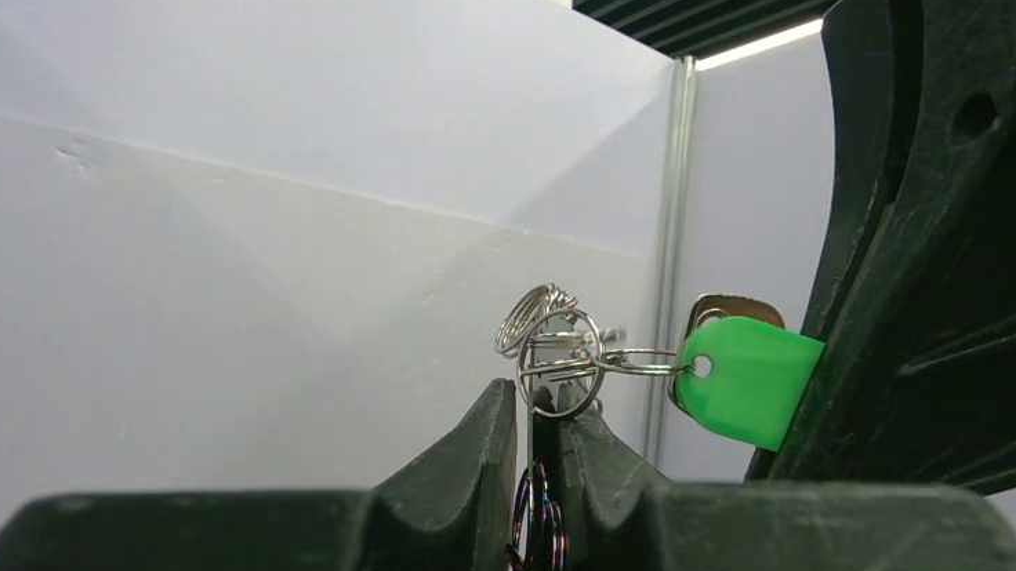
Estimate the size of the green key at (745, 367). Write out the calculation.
True span ~ 2.1 cm
Edges: (723, 435), (761, 323)
Span in pixels = sqrt((761 - 723)**2 + (435 - 323)**2) = 118 px
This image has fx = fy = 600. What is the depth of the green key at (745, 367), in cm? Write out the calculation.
Depth = focal length * true span / span in pixels = 600 * 2.1 / 118 = 10.7 cm
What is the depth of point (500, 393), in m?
0.135
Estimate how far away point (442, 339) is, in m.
0.811
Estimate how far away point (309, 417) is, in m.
0.710
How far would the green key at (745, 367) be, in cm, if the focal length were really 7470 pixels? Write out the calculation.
Depth = focal length * true span / span in pixels = 7470 * 2.1 / 118 = 132.9 cm
